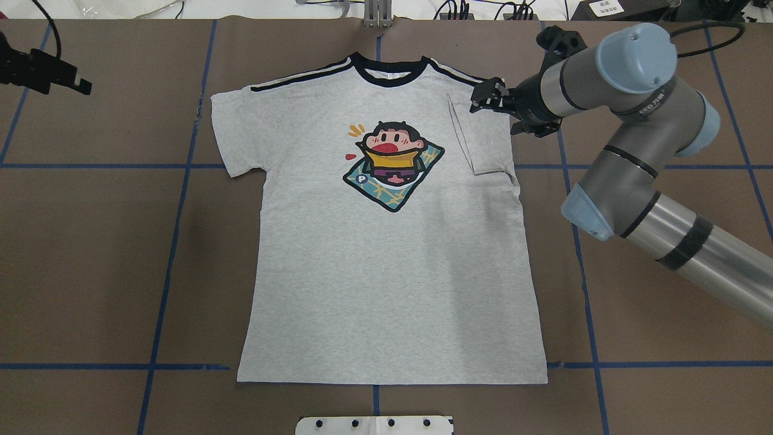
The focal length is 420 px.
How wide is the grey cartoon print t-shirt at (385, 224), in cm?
55.1
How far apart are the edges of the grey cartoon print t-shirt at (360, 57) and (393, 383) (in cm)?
71.1
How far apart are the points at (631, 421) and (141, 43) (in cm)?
130.4
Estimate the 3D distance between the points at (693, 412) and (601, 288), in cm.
24.9
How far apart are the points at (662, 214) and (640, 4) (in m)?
0.893
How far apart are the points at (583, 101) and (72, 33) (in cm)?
116.3
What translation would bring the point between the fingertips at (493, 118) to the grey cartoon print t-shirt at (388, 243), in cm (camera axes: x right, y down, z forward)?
-19.4, 23.2, 5.8
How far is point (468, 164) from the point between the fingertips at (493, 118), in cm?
14.4
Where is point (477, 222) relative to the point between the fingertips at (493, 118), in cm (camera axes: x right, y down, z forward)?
-1.3, 19.0, 8.0
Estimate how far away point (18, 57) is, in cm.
59.1
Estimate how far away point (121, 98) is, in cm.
94.8
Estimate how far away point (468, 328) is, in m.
0.781
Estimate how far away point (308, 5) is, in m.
1.199
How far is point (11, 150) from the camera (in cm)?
89.6
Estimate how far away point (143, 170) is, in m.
0.892
